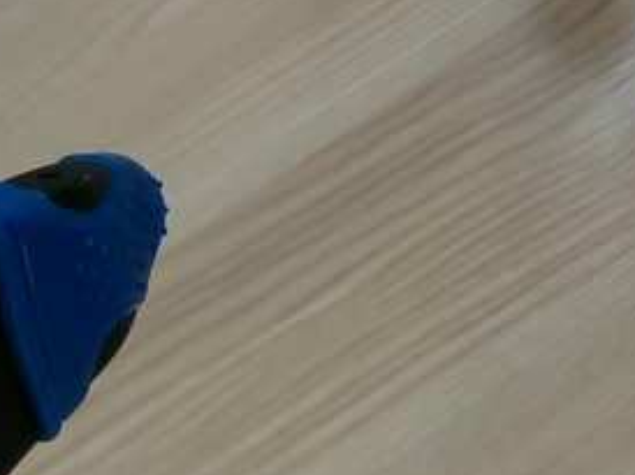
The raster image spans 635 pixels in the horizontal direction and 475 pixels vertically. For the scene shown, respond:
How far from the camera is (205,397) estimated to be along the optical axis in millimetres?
279

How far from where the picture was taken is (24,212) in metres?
0.091

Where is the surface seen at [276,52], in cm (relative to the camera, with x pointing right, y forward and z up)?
(-1.3, 30.2, 6.2)

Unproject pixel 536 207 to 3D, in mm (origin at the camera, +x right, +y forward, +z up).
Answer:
(64, 262, 9)

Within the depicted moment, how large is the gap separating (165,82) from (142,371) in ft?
0.313

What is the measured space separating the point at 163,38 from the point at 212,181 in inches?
2.27

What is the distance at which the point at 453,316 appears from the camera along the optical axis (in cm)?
26.2

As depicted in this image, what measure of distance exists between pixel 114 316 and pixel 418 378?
16.5cm

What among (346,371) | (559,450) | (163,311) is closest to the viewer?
(559,450)

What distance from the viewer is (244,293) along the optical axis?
28.4 cm

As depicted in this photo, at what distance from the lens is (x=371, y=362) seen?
26.6 centimetres

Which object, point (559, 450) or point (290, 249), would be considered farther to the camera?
point (290, 249)

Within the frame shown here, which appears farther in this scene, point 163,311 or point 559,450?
point 163,311

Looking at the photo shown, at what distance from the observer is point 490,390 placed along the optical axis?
9.97 inches

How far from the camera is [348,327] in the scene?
27.1 centimetres

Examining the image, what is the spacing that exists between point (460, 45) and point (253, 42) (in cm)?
7.0

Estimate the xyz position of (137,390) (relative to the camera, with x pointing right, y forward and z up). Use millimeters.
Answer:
(-52, 286, -45)

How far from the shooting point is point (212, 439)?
0.275 m

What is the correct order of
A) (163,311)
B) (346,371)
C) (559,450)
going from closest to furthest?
(559,450), (346,371), (163,311)

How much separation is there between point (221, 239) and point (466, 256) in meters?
0.077

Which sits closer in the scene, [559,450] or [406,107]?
[559,450]

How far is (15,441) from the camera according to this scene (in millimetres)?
96

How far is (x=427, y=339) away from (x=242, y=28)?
0.123 m
